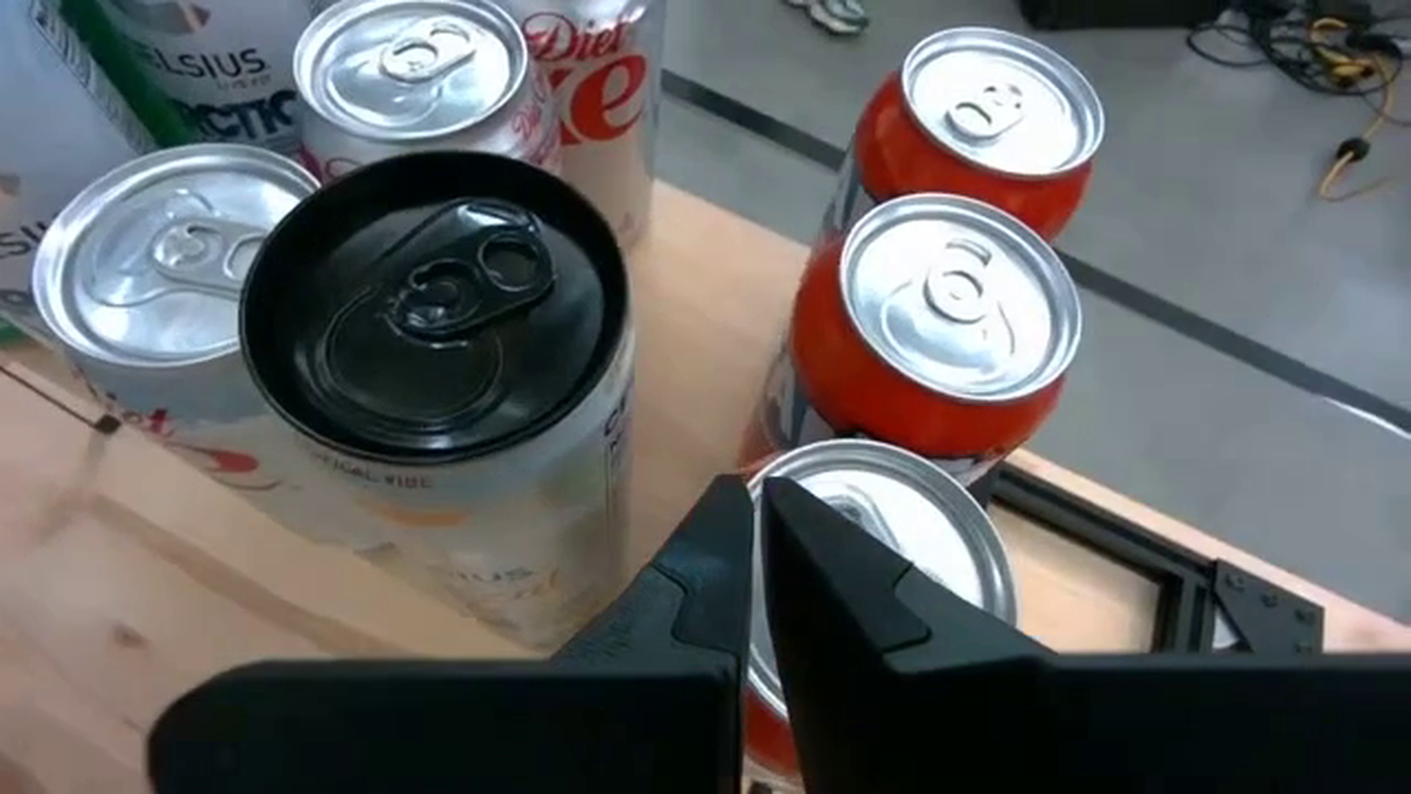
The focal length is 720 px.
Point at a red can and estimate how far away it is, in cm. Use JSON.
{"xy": [982, 120], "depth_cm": 18.3}
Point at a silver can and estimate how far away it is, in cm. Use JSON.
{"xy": [155, 239], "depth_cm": 14.1}
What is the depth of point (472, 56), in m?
0.17
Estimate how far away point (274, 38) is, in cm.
19.5
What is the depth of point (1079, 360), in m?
1.51
